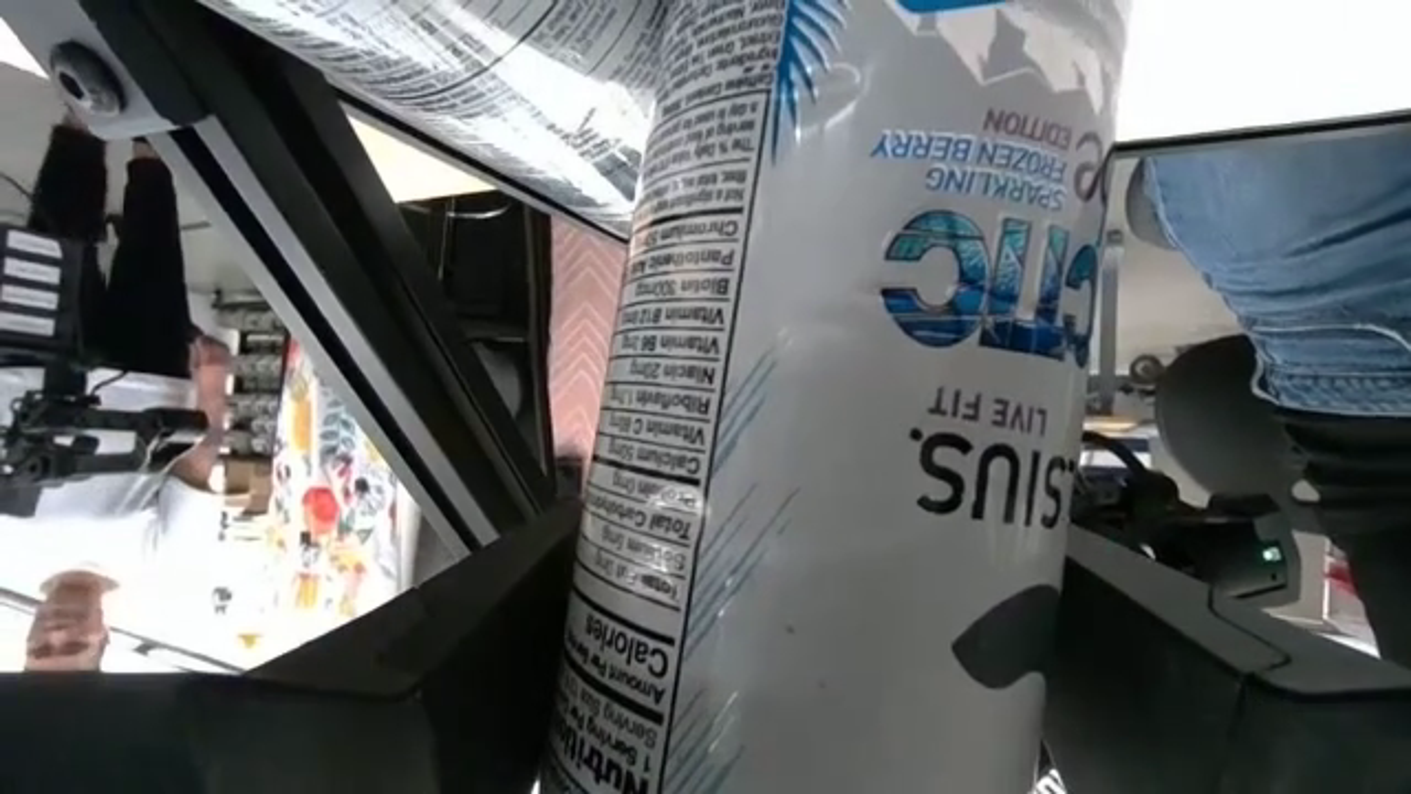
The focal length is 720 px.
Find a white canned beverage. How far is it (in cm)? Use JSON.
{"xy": [838, 444], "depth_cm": 7.0}
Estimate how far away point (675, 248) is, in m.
0.08
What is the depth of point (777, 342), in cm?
7.1
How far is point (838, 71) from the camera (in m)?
0.07
